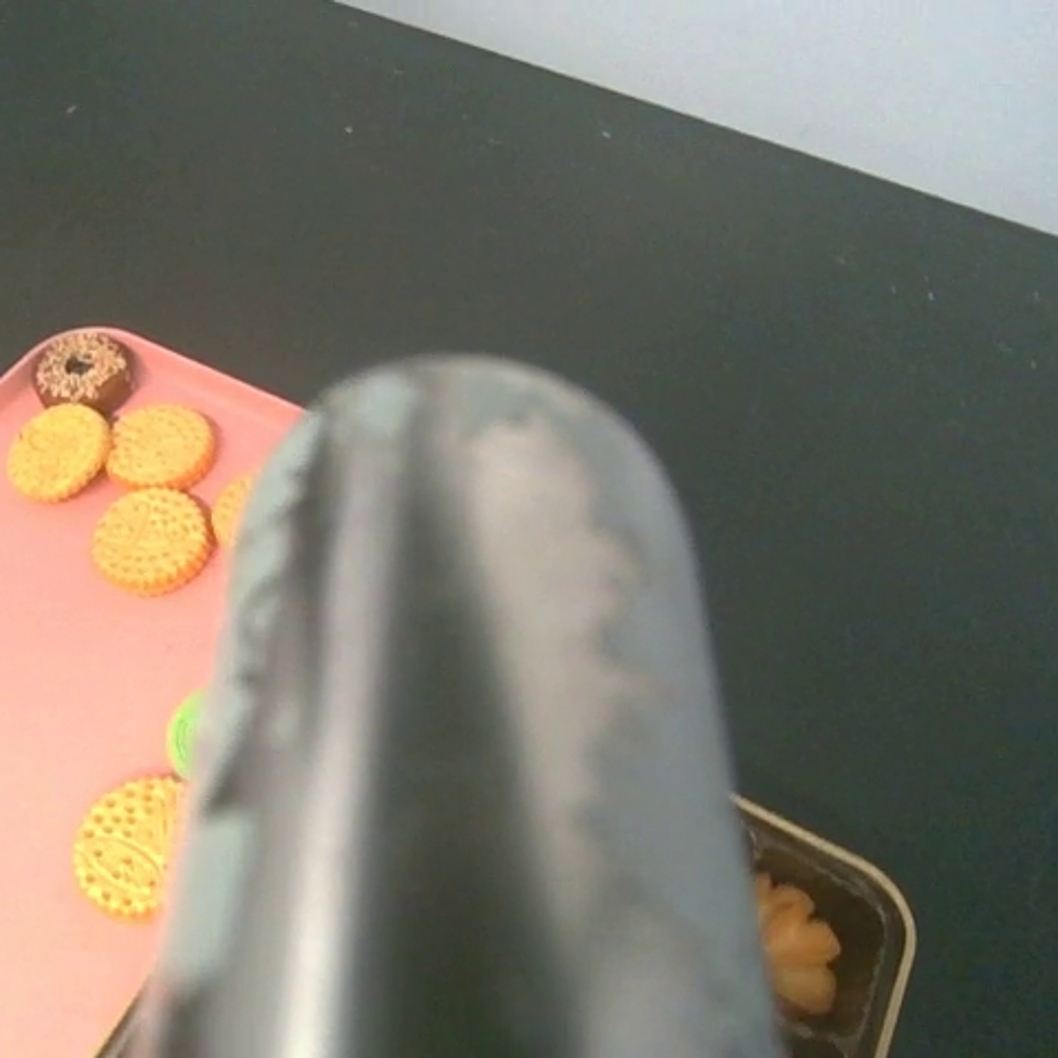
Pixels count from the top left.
How about the plain orange cookie at (164, 430), does it exceed 0.061 m across?
a: No
b: Yes
a: No
